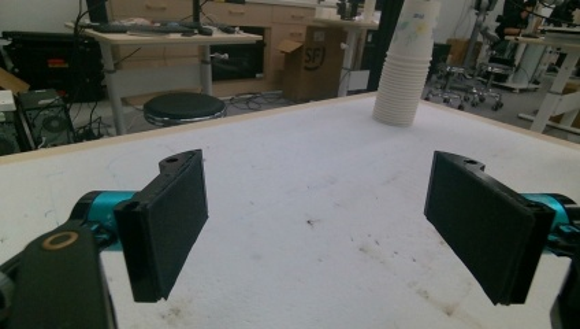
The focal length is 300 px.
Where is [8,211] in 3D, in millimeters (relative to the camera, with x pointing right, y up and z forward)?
(-231, -39, 242)

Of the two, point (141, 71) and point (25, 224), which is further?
point (141, 71)

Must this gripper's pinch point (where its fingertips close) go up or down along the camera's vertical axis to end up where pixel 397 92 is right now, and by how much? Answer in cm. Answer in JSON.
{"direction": "up", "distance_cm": 12.4}

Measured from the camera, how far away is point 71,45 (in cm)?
218.6

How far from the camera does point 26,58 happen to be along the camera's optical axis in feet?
7.011

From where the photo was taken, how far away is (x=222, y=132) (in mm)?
421

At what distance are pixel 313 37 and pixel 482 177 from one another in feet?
8.554

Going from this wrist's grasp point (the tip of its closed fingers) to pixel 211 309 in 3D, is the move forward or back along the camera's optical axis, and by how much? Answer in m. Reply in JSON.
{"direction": "forward", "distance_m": 0.067}

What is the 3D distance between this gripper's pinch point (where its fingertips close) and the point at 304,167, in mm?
235

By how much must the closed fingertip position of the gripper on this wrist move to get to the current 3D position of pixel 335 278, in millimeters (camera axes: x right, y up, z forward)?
(22, -73, 94)

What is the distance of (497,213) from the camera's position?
0.235ft

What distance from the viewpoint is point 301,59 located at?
252.3cm

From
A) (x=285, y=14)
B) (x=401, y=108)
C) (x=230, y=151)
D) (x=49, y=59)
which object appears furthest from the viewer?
(x=285, y=14)

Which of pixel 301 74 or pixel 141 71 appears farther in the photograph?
pixel 301 74

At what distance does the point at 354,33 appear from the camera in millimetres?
2357

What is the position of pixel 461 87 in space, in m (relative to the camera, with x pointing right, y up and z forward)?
(1.927, 0.869, 3.317)

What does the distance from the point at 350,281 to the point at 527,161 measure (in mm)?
378

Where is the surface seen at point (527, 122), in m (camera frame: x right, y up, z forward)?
(2.207, 0.388, 2.741)

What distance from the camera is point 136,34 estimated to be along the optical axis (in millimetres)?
1275

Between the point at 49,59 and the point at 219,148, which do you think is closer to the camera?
the point at 219,148

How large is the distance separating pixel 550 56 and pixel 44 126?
461.6 centimetres

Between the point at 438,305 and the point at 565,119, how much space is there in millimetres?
3105

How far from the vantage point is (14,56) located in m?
2.119

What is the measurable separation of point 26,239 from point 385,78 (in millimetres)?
491

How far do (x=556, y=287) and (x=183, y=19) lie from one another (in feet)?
7.886

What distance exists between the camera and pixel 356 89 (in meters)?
2.507

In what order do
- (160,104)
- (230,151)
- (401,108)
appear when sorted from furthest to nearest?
(160,104) → (401,108) → (230,151)
